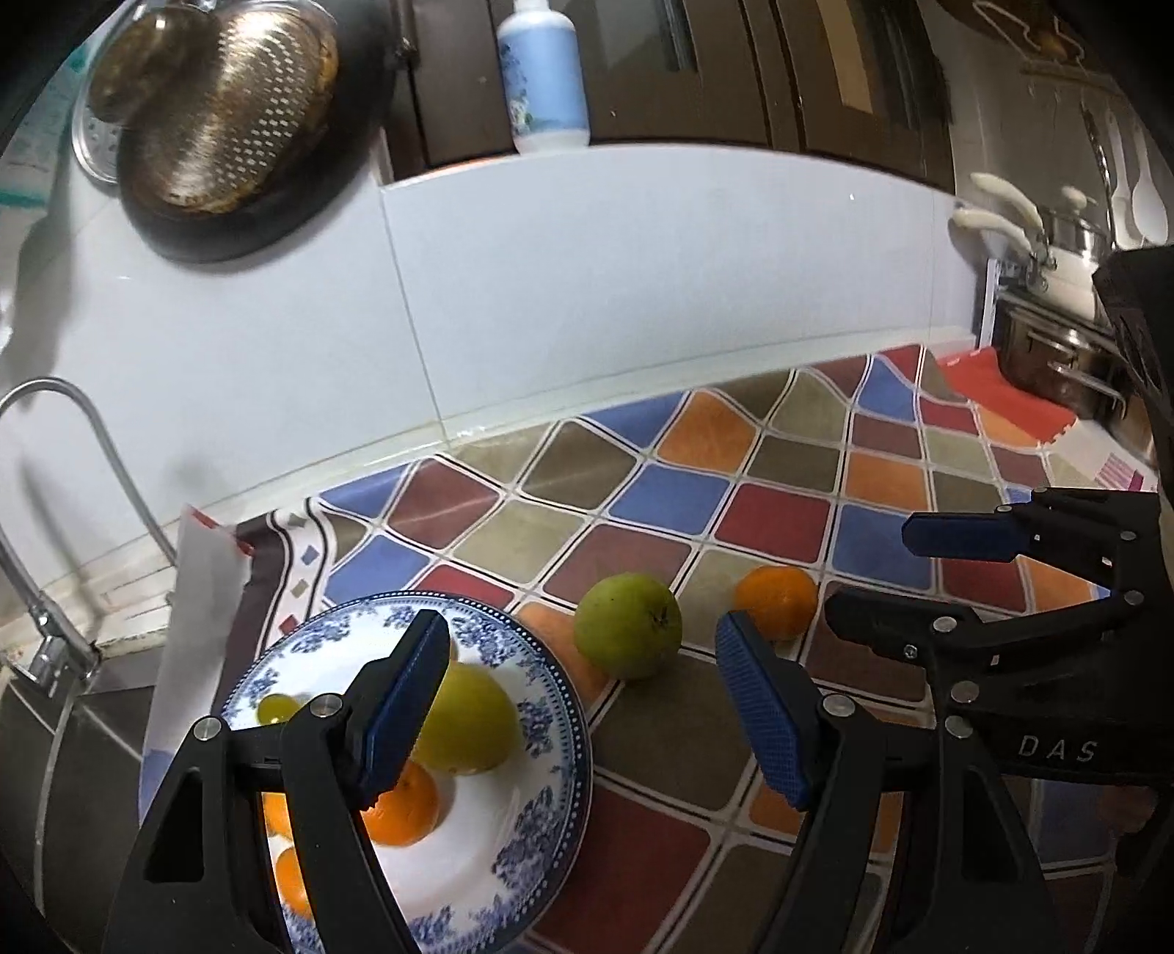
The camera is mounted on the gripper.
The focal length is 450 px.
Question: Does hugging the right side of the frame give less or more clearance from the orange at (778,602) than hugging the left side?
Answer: less

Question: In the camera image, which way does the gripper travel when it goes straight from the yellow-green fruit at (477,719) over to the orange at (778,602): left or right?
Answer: right

